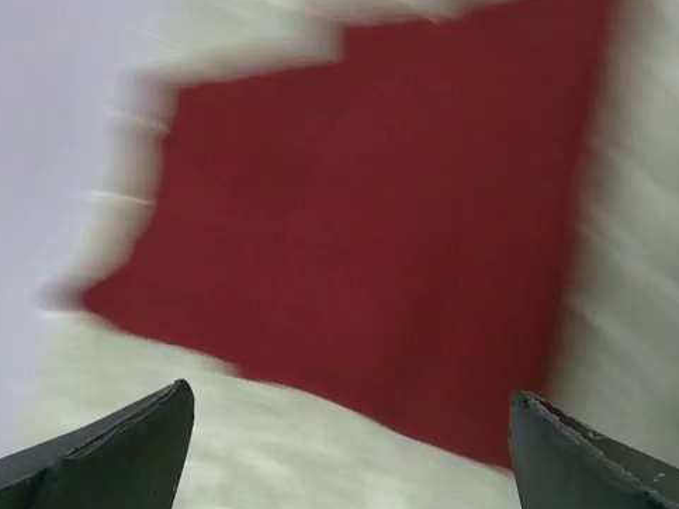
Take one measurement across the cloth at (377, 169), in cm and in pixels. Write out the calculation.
Actual span ≈ 25.1 cm
Edges: (298, 386), (432, 22)
Apparent span = √((432 - 298)² + (386 - 22)²) = 388 px
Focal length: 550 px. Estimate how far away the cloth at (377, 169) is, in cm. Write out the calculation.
Distance from the camera = focal length · actual span / apparent span = 550 · 25.1 / 388 = 35.6 cm
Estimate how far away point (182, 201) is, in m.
0.473
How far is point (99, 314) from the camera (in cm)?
51.1
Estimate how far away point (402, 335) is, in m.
0.309
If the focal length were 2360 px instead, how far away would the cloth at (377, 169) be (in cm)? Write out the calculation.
Distance from the camera = focal length · actual span / apparent span = 2360 · 25.1 / 388 = 152.7 cm
